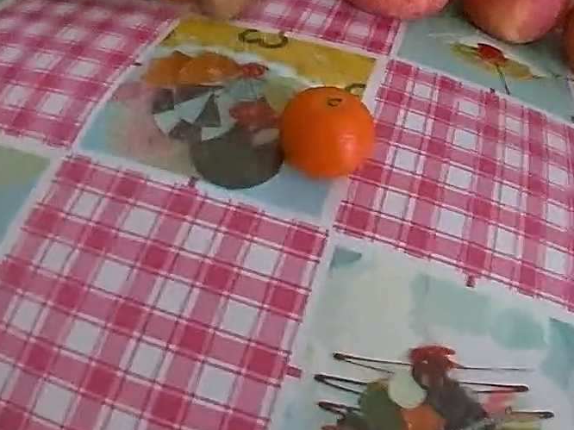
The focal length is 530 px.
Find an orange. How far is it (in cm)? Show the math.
Location: (327, 125)
Edge pixels: (280, 132), (374, 132)
Apparent span = 374 - 280 = 94 px
Physical span ≈ 3.7 cm
Distance from the camera = focal length * physical span / apparent span = 530 * 3.7 / 94 = 20.9 cm
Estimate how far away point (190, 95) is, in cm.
22.6
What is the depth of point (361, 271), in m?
0.205
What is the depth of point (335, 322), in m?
0.193
